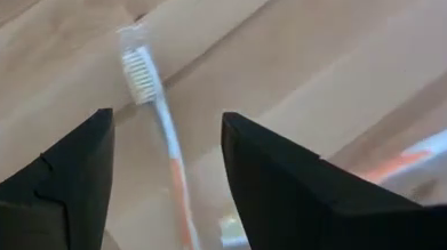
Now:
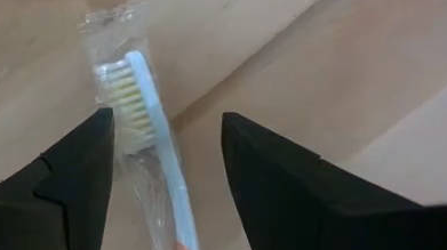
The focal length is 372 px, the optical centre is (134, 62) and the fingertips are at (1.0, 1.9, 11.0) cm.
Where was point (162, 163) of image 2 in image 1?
[158, 109]
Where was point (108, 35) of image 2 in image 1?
[130, 36]
